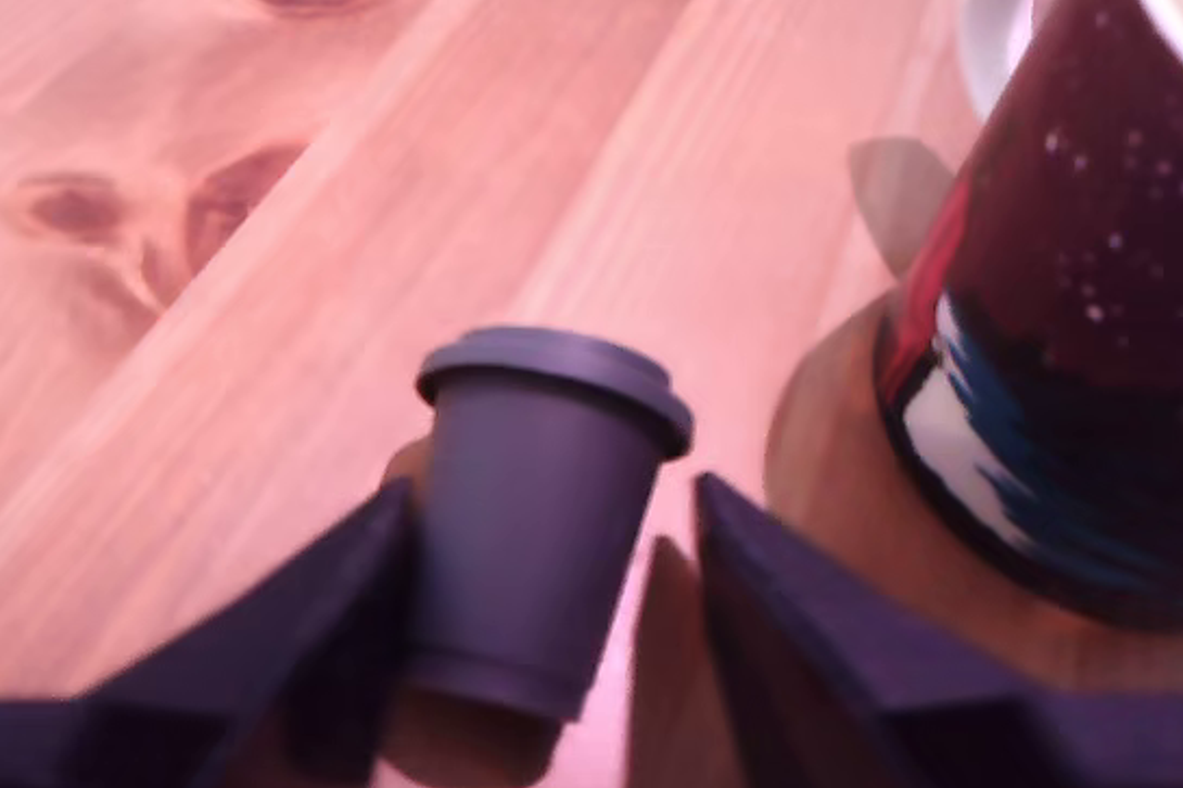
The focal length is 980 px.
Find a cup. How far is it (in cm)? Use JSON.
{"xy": [554, 433], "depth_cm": 11.2}
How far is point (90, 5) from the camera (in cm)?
18.7
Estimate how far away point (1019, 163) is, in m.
0.112
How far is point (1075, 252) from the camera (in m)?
0.105
